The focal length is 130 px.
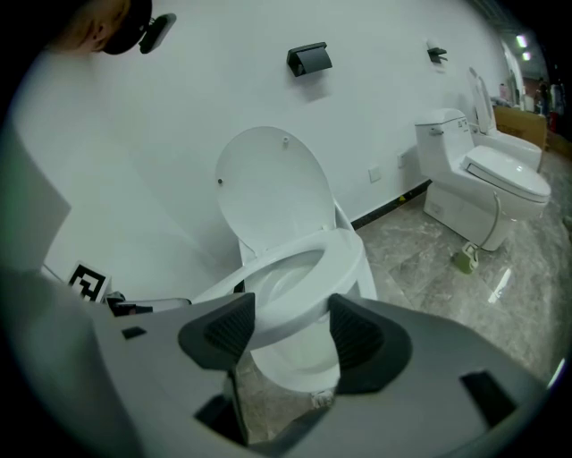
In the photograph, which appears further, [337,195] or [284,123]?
[337,195]

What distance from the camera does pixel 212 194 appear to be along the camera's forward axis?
0.69 metres

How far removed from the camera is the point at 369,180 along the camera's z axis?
0.76 meters

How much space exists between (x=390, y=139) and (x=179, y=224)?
144.5cm

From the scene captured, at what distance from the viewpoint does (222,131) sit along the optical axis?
53.8 centimetres

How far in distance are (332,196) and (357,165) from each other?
494mm

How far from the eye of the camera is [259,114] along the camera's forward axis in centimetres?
52.1

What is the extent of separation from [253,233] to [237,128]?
0.52 meters

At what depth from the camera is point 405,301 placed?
0.47 meters

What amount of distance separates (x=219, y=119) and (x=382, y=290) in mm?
1156

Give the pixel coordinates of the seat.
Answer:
(344, 260)

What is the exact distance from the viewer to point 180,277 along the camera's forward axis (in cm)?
60.2

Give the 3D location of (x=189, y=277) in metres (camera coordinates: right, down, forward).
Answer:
(-0.600, 0.305, 0.660)

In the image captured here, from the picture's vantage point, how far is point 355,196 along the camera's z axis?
31.81 inches

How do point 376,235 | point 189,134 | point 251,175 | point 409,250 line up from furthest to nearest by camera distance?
point 376,235 → point 409,250 → point 189,134 → point 251,175

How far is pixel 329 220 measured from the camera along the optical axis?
1.390ft

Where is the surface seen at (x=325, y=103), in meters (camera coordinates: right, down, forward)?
(0.172, -0.604, 0.519)

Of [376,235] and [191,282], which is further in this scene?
[376,235]
